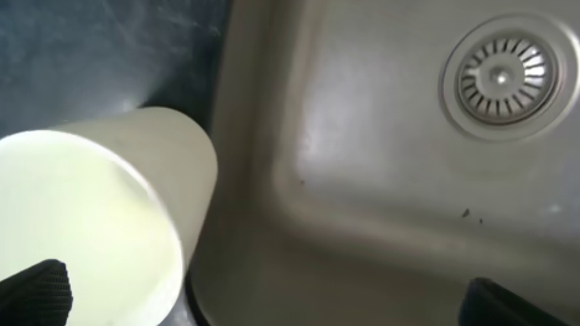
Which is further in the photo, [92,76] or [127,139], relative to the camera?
[92,76]

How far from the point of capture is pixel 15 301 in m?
0.07

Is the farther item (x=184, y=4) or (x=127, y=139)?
(x=184, y=4)

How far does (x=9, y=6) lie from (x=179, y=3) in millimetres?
83

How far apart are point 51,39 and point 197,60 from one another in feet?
0.24

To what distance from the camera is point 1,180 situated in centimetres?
11.7

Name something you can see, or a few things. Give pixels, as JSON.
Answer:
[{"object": "cream cup", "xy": [88, 227]}]

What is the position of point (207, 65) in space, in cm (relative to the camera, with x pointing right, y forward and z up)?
(-3.8, 18.4, 4.5)

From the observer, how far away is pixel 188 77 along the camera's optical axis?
0.19 meters

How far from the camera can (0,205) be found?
0.12 m

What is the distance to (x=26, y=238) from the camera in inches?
4.95

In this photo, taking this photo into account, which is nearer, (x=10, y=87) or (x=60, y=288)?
(x=60, y=288)

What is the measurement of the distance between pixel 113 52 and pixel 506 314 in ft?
0.59

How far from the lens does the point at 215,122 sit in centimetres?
19.6

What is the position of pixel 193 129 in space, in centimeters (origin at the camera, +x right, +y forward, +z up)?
(-4.3, 18.0, 1.5)

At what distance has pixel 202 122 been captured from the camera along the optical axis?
19.2cm

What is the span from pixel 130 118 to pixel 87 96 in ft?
0.19

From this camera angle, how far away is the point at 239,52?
7.70 inches
